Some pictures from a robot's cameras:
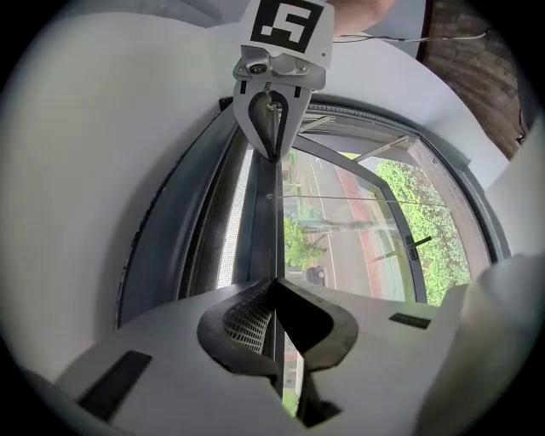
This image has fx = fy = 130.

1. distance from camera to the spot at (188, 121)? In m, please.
about 0.193 metres
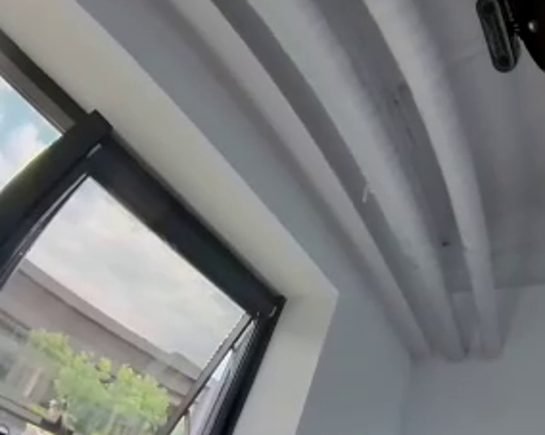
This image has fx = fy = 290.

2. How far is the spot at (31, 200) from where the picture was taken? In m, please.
about 0.607 metres
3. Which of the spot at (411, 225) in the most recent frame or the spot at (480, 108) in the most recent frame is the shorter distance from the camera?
the spot at (411, 225) in the most recent frame
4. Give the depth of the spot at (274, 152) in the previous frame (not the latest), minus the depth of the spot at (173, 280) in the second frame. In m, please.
-0.811 metres
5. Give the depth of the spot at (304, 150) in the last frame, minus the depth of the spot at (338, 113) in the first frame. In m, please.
0.579 metres
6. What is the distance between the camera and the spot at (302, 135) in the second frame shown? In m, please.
about 0.894 metres
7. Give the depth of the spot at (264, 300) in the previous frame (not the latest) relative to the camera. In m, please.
about 0.088 metres
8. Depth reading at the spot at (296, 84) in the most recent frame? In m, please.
about 0.816 metres
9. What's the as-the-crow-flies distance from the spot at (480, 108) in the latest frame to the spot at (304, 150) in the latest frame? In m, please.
about 1.479 metres
